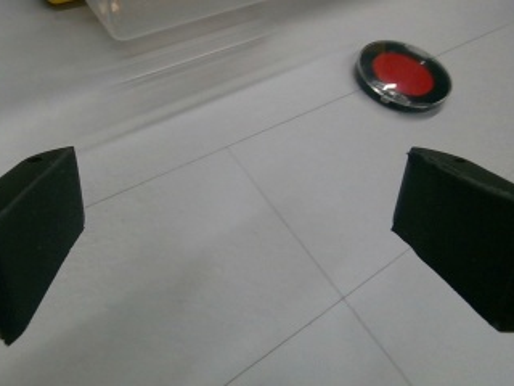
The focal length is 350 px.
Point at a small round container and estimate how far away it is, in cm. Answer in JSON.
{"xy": [402, 76], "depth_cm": 22.4}
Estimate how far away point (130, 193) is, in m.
0.163
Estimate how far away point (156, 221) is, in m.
0.157
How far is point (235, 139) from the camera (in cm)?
18.8
